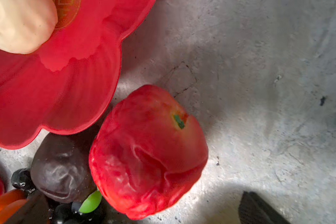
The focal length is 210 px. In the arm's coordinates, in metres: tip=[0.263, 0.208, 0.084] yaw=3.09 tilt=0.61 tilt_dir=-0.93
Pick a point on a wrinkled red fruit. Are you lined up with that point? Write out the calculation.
Wrinkled red fruit: at (146, 151)
Where the gripper would land if lowered straight down: (156, 185)
Gap right in the image ≈ -0.003 m
Gap up in the image ≈ 0.017 m
Image right, in the arm's axes = (cos(yaw), sin(yaw)) = (cos(3.09), sin(3.09)) = (-0.999, 0.052)
Image up, in the arm's axes = (-sin(yaw), cos(yaw)) = (-0.052, -0.999)
Move = gap right × image right + gap up × image up = -0.003 × (-0.999, 0.052) + 0.017 × (-0.052, -0.999) = (0.002, -0.017) m
Target = tip + move = (0.263, 0.208) + (0.002, -0.017) = (0.265, 0.191) m
Distance to move = √(0.002² + (-0.017)²) = 0.017 m
Lined up (within 0.02 m)? 0.017 < 0.02, so yes
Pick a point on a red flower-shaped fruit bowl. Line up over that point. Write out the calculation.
Red flower-shaped fruit bowl: at (28, 93)
Where the gripper would land if lowered straight down: (156, 185)
Gap right in the image ≈ -0.141 m
Gap up in the image ≈ 0.040 m
Image right, in the arm's axes = (cos(yaw), sin(yaw)) = (cos(3.09), sin(3.09)) = (-0.999, 0.052)
Image up, in the arm's axes = (-sin(yaw), cos(yaw)) = (-0.052, -0.999)
Move = gap right × image right + gap up × image up = -0.141 × (-0.999, 0.052) + 0.040 × (-0.052, -0.999) = (0.139, -0.047) m
Target = tip + move = (0.263, 0.208) + (0.139, -0.047) = (0.402, 0.161) m
Distance to move = √(0.139² + (-0.047)²) = 0.147 m
Already lined up (within 0.02 m)? 0.147 ≥ 0.02, so no
